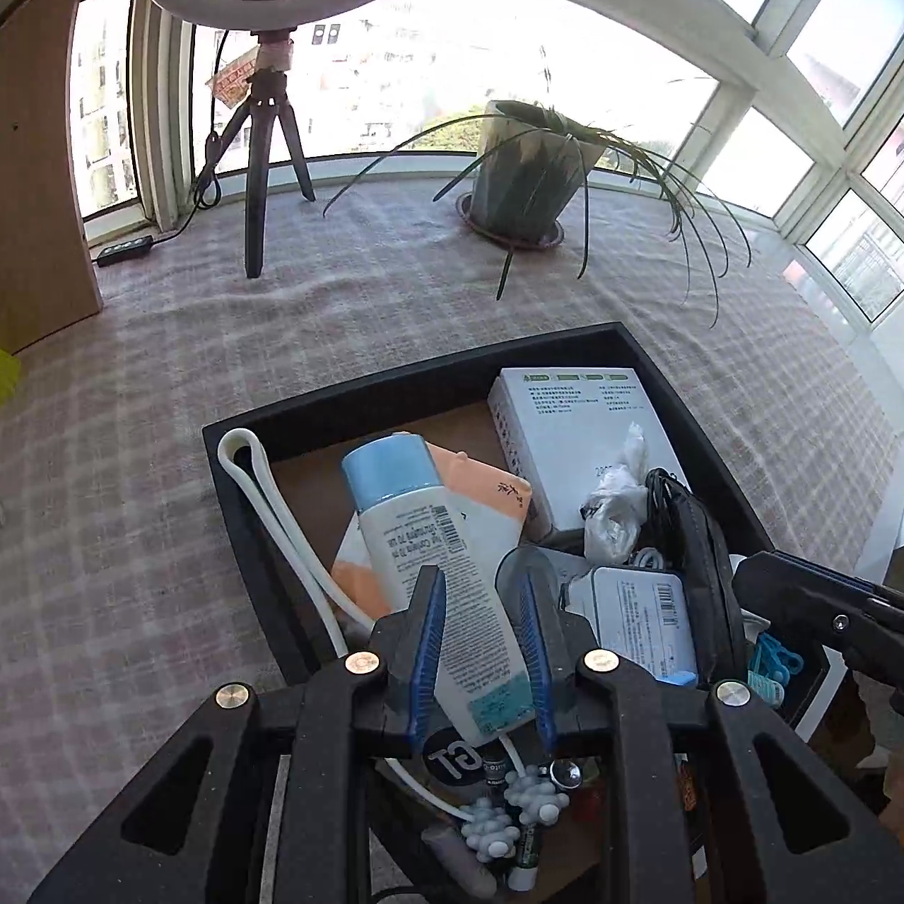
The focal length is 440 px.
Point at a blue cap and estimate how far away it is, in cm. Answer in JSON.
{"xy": [384, 468], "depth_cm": 17.8}
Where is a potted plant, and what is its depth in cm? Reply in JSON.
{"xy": [533, 159], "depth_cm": 31.8}
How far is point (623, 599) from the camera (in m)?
0.182
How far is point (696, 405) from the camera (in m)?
0.376
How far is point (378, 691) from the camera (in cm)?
7.6
